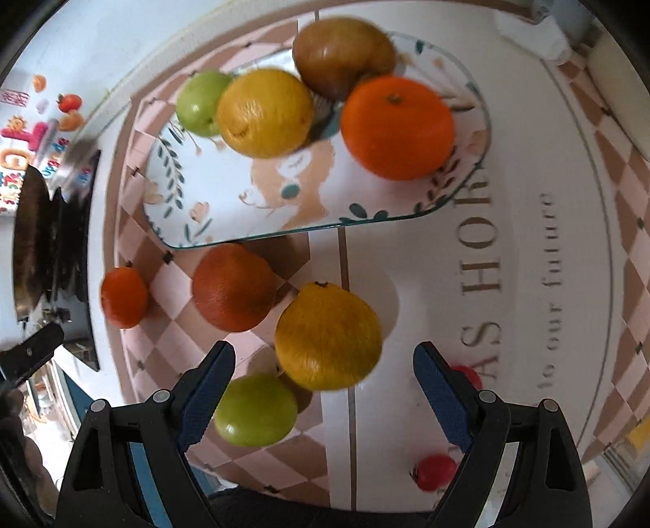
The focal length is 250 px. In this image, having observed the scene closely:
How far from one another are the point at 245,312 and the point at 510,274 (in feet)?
0.54

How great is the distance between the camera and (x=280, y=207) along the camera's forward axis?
6.23 inches

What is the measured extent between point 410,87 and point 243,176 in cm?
13.2

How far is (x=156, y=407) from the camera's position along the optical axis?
60 millimetres

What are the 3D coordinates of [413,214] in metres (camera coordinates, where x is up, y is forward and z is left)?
(0.031, 0.119, -0.046)

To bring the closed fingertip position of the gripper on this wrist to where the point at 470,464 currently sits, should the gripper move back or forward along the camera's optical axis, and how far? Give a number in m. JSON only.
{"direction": "back", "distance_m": 0.088}

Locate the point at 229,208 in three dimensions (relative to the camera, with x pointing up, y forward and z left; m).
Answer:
(0.050, 0.175, 0.070)

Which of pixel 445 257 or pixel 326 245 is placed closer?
pixel 445 257

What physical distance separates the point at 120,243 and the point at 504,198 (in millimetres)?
393

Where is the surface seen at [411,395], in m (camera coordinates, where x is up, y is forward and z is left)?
(-0.081, 0.148, -0.059)

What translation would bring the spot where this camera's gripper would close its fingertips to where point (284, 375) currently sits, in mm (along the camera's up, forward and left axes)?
(-37, 46, 30)

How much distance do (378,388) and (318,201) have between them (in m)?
0.13

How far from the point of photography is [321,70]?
107 mm

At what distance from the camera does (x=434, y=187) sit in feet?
0.40

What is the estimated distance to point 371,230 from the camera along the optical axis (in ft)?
0.51

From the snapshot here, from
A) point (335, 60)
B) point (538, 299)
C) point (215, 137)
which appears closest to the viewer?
point (335, 60)

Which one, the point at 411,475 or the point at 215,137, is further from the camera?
the point at 215,137

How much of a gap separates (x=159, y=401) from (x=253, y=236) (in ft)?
0.35

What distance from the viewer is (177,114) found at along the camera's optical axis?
0.460 feet

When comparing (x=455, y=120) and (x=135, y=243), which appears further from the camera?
(x=135, y=243)

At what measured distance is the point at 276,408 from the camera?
0.450 feet

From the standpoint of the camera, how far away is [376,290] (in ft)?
0.51

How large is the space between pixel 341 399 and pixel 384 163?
0.15m

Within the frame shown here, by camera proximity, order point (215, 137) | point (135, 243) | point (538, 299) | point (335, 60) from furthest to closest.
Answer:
point (135, 243)
point (215, 137)
point (538, 299)
point (335, 60)

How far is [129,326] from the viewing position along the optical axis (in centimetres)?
19.5

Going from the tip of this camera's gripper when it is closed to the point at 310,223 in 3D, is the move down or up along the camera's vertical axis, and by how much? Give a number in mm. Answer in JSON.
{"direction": "up", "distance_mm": 66}

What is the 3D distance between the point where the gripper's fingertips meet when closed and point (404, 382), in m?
0.07
